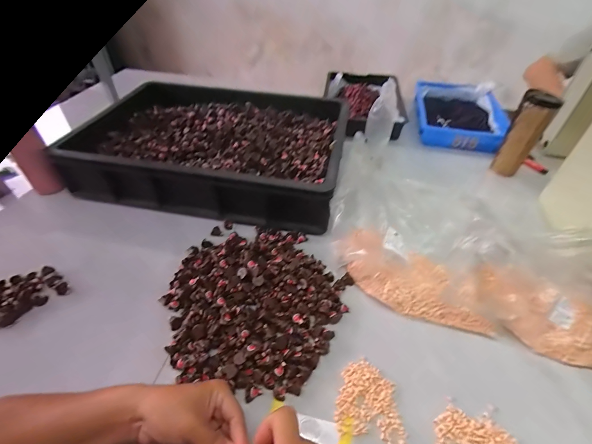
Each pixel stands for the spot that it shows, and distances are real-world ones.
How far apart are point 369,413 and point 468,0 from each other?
2.171 m

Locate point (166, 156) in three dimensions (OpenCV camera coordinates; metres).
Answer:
(-0.299, -0.150, 0.707)

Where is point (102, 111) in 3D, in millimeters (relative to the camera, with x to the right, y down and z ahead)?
(-526, -299, 833)

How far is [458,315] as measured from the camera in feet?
1.579

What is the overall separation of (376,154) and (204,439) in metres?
0.640

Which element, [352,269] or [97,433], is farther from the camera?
[352,269]

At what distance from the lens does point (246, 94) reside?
2.563ft

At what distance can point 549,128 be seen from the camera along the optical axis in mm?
812

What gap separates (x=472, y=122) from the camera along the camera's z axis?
0.950 meters

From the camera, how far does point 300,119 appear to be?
0.837 m

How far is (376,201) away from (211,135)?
41.3 centimetres

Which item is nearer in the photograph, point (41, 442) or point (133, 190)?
point (41, 442)

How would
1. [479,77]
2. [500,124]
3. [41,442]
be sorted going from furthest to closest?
[479,77] → [500,124] → [41,442]

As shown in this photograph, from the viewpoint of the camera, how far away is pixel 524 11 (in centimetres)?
169.7

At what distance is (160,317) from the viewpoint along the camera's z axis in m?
0.664

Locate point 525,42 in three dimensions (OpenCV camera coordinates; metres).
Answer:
(1.324, -1.039, 1.770)

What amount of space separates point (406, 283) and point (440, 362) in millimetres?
125

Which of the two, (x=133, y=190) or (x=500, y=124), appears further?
(x=500, y=124)

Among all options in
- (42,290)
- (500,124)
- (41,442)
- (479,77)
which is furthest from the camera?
(479,77)

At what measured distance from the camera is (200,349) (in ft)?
1.458

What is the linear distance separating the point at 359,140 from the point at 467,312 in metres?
0.408

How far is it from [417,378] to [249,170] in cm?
48.8

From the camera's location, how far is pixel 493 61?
6.107 feet
